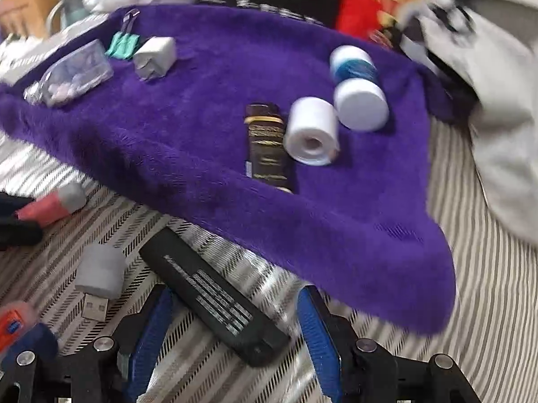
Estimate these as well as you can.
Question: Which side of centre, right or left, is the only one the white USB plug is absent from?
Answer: right

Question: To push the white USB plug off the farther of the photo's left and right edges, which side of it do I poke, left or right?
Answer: left

